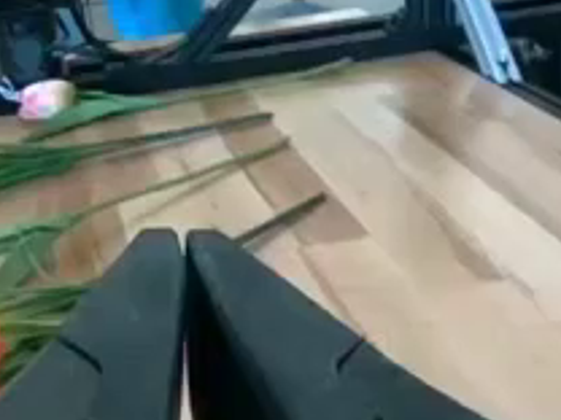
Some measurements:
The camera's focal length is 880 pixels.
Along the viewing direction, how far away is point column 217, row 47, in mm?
I'd say 792mm.

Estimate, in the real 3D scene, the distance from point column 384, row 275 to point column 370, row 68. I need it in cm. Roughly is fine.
Close to 35cm.

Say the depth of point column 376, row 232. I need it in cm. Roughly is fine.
Around 53cm.

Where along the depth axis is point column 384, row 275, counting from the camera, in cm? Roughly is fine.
I'd estimate 48cm.

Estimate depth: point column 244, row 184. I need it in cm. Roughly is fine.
Depth: 59cm.

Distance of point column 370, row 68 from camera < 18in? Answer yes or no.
no

